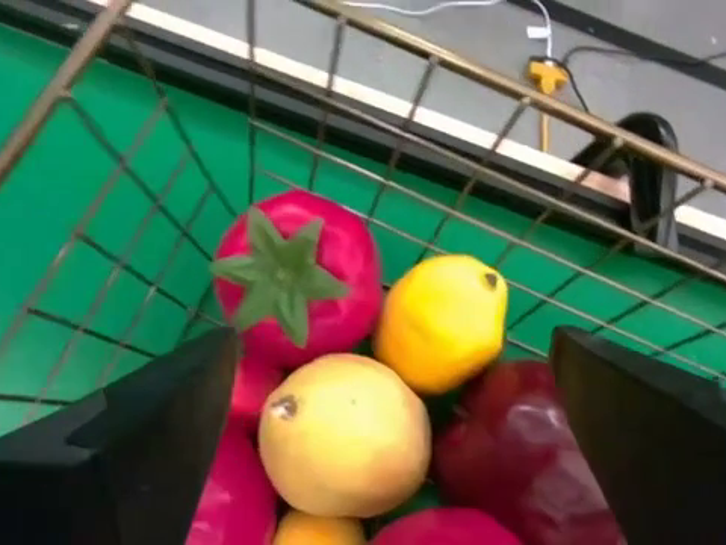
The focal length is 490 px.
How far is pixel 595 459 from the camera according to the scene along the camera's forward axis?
0.300ft

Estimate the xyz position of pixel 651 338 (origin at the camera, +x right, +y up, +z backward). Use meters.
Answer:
(0.150, -0.034, -0.256)

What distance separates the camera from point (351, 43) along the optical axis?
1177mm

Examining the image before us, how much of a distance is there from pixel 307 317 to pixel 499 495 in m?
0.090

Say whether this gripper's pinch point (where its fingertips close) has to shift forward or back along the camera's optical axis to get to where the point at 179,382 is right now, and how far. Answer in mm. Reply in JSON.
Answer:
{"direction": "back", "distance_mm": 32}

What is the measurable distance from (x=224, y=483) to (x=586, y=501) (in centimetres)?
11.8

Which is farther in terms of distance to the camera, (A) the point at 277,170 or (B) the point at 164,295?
(A) the point at 277,170

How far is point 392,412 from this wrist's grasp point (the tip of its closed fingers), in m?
0.061

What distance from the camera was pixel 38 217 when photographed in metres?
0.233

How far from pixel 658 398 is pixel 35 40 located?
1.046 feet

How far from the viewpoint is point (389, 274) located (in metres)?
0.248

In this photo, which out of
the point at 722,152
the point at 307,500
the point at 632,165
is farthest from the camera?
the point at 722,152

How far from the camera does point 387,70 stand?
3.806 ft

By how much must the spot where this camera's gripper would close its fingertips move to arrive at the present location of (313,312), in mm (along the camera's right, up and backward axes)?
(-28, 3, -69)

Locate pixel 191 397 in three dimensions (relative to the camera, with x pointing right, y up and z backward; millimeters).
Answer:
(-29, -21, -82)

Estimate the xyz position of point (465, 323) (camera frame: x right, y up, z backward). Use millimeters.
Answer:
(37, -18, -180)

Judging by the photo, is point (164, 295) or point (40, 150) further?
point (40, 150)

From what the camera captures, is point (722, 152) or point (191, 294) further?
point (722, 152)

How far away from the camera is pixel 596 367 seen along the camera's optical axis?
0.090 metres

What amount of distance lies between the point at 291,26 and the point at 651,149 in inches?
49.28

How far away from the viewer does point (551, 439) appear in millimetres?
168

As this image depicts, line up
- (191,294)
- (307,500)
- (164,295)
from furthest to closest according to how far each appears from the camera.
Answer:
1. (191,294)
2. (164,295)
3. (307,500)

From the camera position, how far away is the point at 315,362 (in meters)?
0.174

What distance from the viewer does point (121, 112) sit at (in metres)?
0.252

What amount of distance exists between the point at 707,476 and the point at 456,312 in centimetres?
11.4

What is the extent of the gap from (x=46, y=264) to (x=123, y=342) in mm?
56

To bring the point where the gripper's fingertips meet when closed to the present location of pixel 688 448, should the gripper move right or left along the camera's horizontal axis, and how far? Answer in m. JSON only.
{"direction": "right", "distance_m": 0.036}
